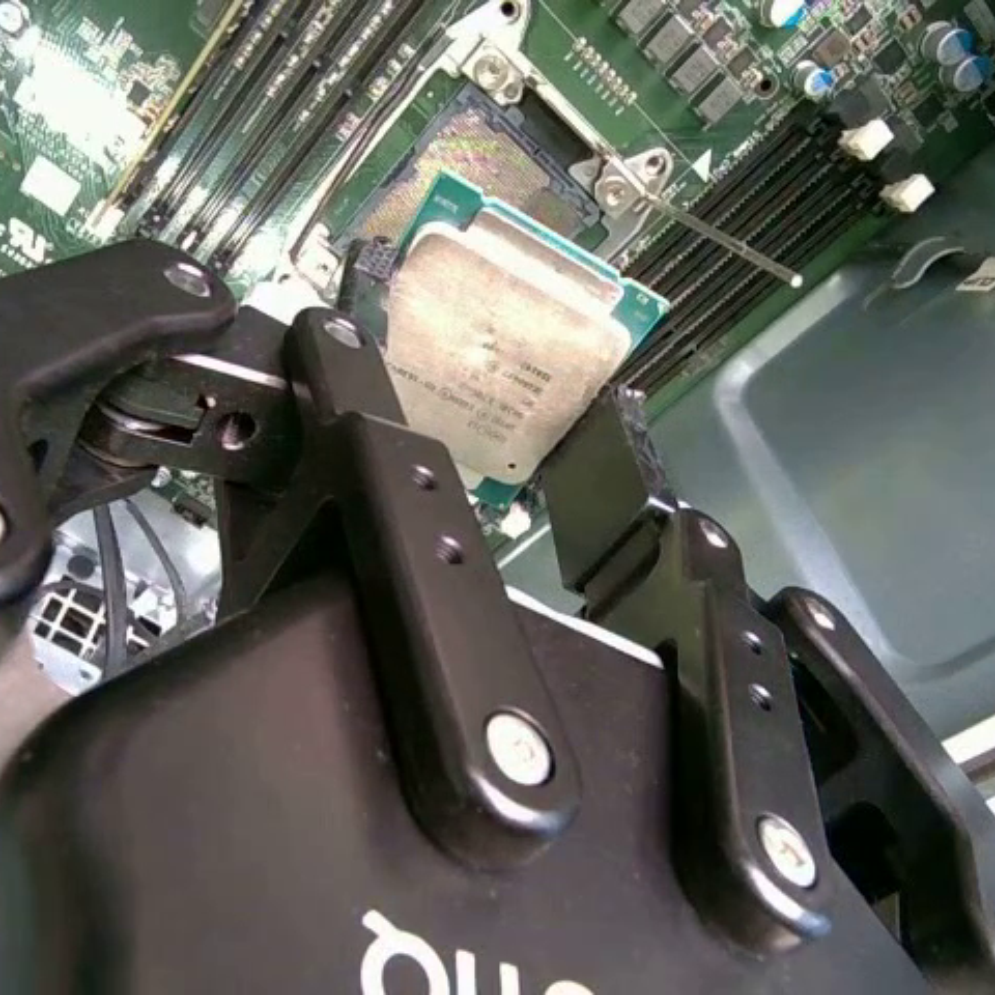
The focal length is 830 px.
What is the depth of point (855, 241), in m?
0.24
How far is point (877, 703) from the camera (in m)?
0.11
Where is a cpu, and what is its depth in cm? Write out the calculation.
Pixel: (502, 351)
Endpoints: (393, 277), (591, 399)
Span in the image = sqrt((591 - 393)**2 + (399 - 277)**2) = 233 px
Real span ~ 4.3 cm
Distance from the camera = focal length * real span / span in the image = 830 * 4.3 / 233 = 15.3 cm
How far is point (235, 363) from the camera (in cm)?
10.7
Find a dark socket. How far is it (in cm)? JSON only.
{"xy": [473, 152], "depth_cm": 22.1}
